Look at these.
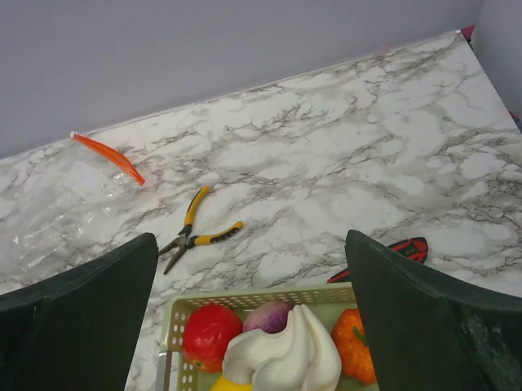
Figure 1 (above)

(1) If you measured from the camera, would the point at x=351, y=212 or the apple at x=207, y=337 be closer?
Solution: the apple at x=207, y=337
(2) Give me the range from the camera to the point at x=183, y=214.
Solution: 56.4 cm
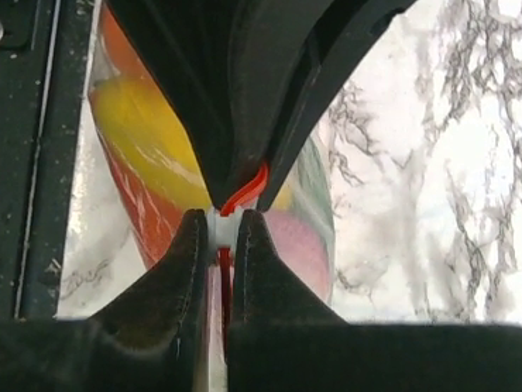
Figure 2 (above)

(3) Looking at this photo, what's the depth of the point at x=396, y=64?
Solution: 44.9 cm
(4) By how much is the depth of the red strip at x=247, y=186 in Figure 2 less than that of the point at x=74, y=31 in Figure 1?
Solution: 37.1 cm
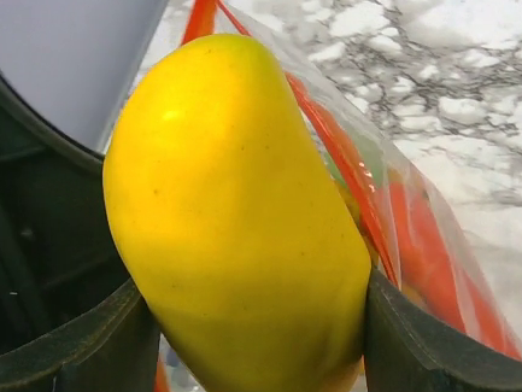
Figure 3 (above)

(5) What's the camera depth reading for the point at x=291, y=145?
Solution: 10.7 cm
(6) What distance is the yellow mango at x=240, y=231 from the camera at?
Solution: 10.2 cm
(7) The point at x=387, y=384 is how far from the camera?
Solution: 11.1 cm
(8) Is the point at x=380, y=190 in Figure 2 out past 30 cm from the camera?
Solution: yes
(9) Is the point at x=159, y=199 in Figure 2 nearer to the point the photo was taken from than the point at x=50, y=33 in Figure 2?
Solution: yes
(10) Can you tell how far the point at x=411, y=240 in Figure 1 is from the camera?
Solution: 42.8 cm
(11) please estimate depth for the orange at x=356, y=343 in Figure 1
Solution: 35.8 cm
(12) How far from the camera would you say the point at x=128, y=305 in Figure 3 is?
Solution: 11.3 cm
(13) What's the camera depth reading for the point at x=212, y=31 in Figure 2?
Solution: 12.9 cm
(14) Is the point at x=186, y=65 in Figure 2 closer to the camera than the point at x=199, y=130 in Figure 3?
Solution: no
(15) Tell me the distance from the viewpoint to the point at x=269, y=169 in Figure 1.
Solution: 55.8 cm
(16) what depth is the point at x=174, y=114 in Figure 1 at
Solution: 68.5 cm
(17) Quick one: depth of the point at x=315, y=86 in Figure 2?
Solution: 12.9 cm
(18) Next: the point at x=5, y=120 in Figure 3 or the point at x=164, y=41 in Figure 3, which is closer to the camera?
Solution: the point at x=5, y=120 in Figure 3
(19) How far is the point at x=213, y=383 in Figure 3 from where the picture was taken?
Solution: 12.3 cm
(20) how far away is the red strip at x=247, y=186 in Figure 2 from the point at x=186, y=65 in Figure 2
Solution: 3.9 cm
